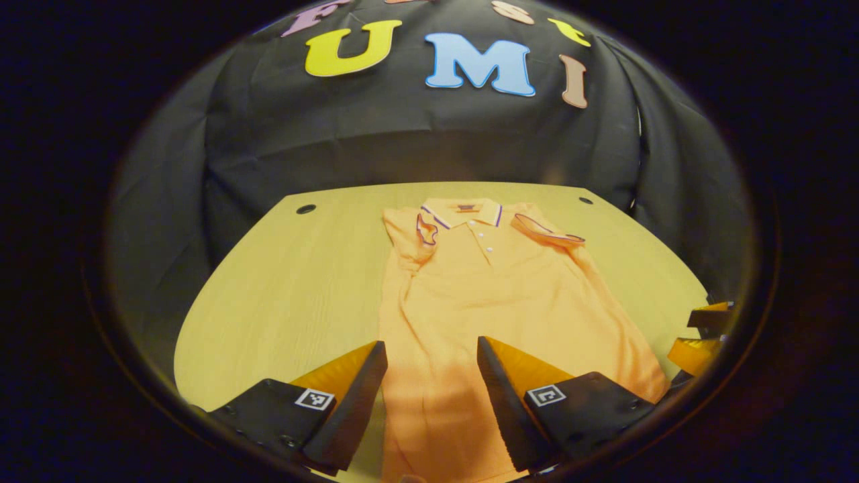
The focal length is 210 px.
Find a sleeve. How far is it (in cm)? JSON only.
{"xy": [413, 232], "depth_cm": 38.6}
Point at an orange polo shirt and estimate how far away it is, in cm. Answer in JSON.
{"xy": [493, 277], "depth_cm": 30.4}
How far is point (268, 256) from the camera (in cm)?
34.4
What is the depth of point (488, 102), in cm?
55.9
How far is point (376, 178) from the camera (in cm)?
70.2
